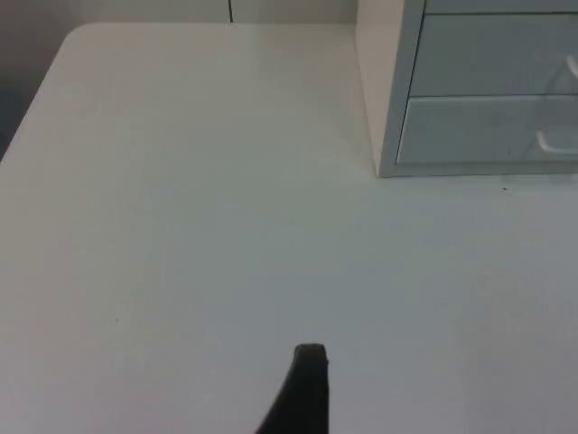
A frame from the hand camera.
The camera is separated from the spot at pixel <391, 135> by 0.515 metres.
Between the spot at pixel <298, 168> and the spot at pixel <536, 421>, the one that comes first in depth is the spot at pixel <536, 421>.
The distance from the camera to the spot at pixel <113, 368> is 0.421 metres.
The distance between the lens and the spot at pixel <545, 314> is 0.453 metres.
In this image, the depth of the spot at pixel <496, 310> is roughly 0.455 metres.
The spot at pixel <524, 133> lies at roughly 0.516 metres from the camera.
